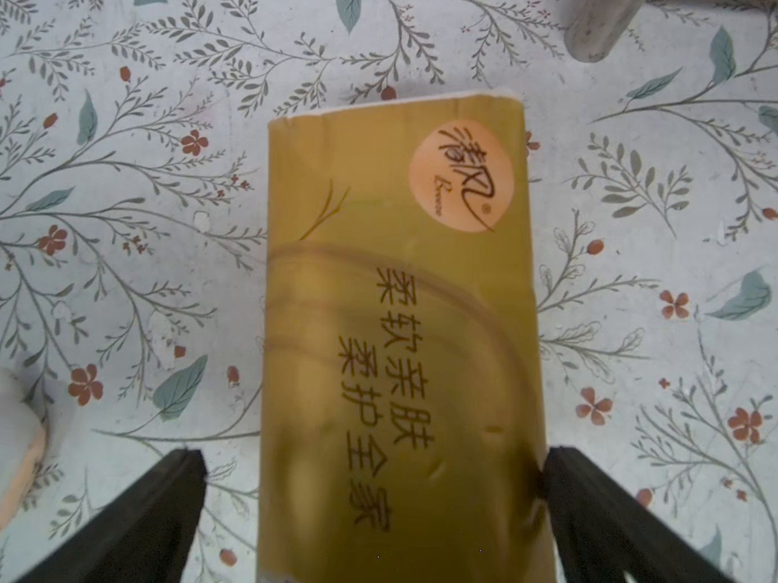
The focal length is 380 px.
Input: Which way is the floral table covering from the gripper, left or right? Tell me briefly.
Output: Looks like left.
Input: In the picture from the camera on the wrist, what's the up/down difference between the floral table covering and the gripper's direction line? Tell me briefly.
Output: Go 8.4 cm up.
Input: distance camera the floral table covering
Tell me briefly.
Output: Approximately 22.0 cm.
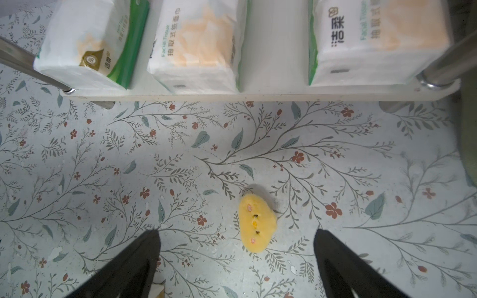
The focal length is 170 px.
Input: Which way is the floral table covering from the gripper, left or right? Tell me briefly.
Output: Looks like right.
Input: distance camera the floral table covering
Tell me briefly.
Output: Approximately 22.1 cm.
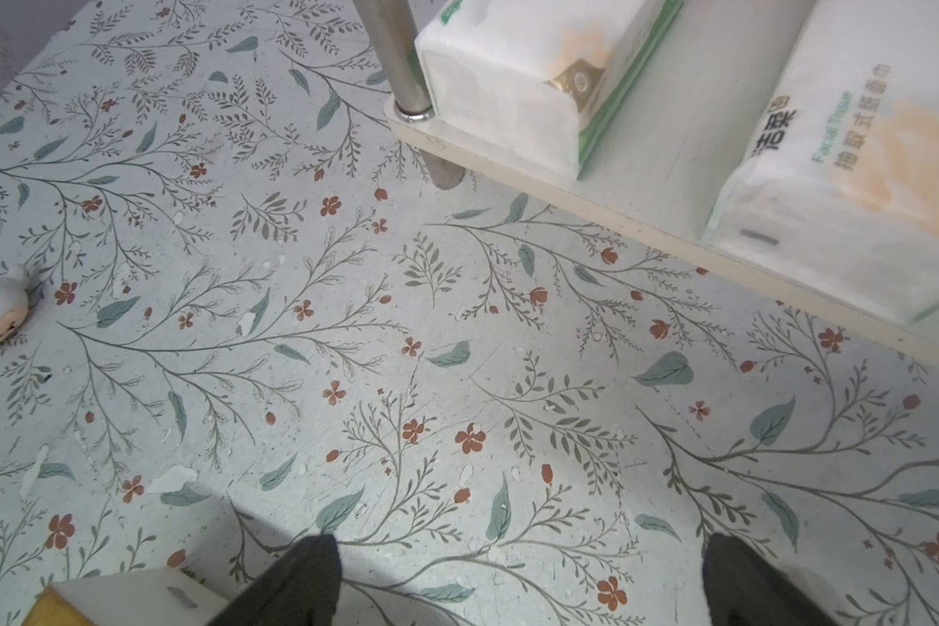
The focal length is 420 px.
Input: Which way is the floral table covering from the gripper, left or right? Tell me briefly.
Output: Looks like left.
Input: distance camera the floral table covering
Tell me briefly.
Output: Approximately 28.5 cm.
